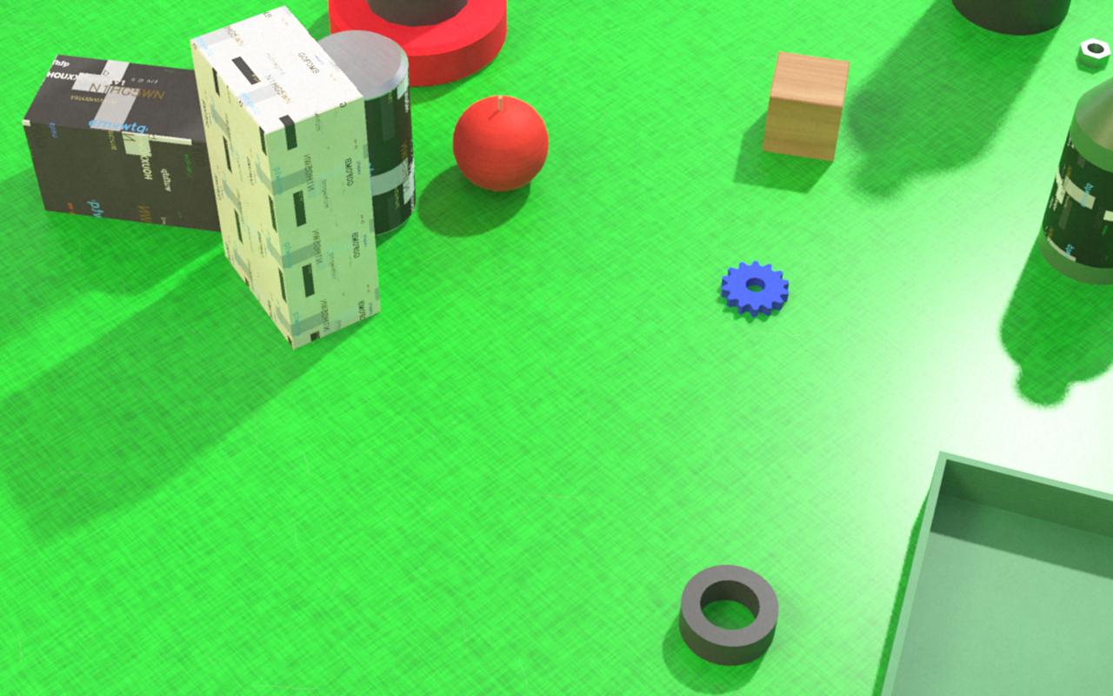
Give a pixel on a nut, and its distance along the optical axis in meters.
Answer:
(1094, 53), 1.332 meters

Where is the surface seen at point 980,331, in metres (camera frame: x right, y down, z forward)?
(0.263, -0.011, 1.148)

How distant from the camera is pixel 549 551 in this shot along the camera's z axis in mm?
1031

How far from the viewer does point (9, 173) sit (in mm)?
1230

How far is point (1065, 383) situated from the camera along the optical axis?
112.1 cm

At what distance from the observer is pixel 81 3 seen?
4.441 ft

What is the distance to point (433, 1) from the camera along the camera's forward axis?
4.172 ft

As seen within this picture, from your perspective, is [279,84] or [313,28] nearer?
[279,84]

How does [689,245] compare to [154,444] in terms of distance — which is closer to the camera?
[154,444]

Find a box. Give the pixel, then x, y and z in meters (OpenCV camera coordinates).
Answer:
[289, 173], at (-0.148, -0.097, 1.029)

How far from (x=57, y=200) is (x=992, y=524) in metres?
0.621

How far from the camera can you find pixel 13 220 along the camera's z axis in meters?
1.200

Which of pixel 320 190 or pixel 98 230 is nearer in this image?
pixel 320 190

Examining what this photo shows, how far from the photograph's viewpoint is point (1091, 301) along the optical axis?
3.829ft

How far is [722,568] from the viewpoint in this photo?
1.002 m

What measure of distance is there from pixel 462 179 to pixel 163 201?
19.6 centimetres

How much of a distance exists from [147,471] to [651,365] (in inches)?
12.03

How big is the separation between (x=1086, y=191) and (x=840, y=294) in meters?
0.162

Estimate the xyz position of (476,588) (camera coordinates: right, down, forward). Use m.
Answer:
(-0.044, 0.132, 1.013)
